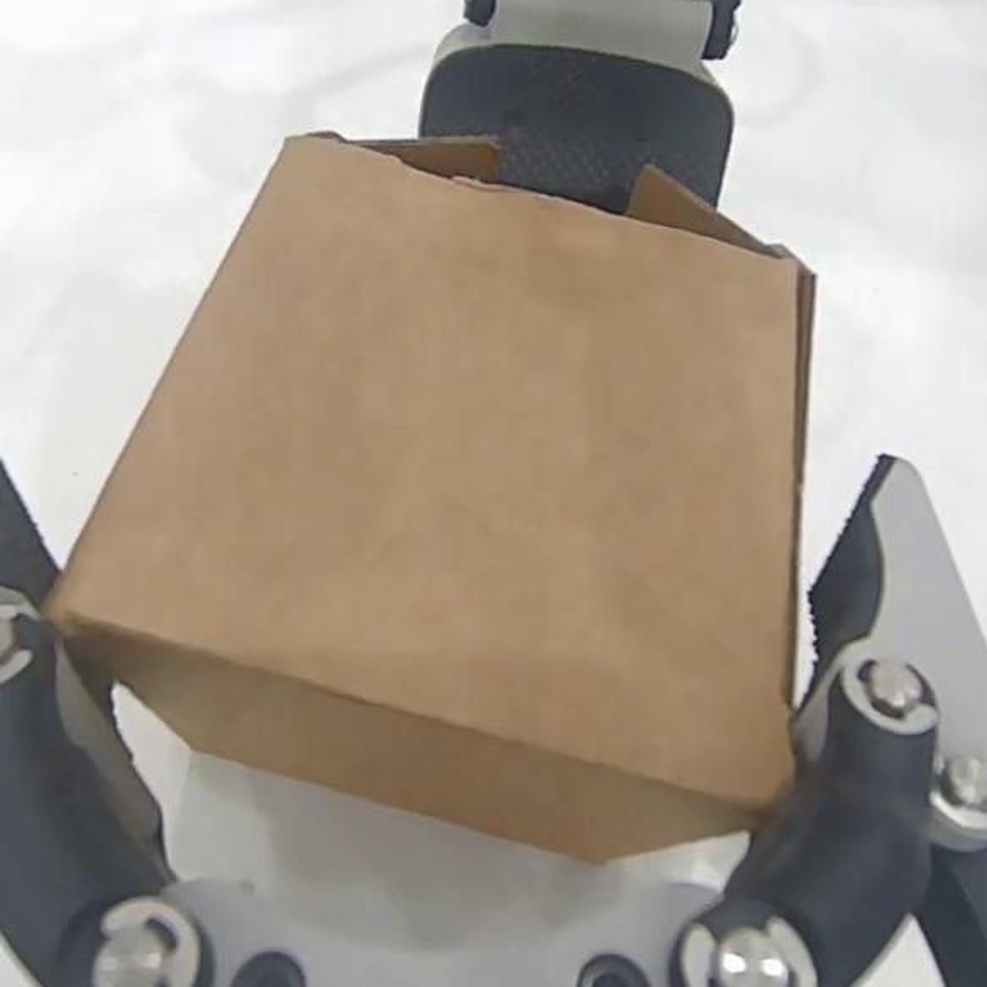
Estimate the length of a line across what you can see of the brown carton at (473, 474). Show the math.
Physical size ≈ 7.7 cm
Endpoints: (158, 386), (794, 565)
Apparent size = √((794 − 158)² + (565 − 386)²) = 661 px
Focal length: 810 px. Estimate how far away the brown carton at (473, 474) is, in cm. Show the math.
Depth = focal length × physical size ÷ apparent size = 810 × 7.7 ÷ 661 = 9.4 cm
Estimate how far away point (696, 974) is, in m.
0.057
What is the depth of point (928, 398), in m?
0.212
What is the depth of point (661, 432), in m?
0.099
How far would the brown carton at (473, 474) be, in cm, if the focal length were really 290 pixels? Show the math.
Depth = focal length × physical size ÷ apparent size = 290 × 7.7 ÷ 661 = 3.4 cm
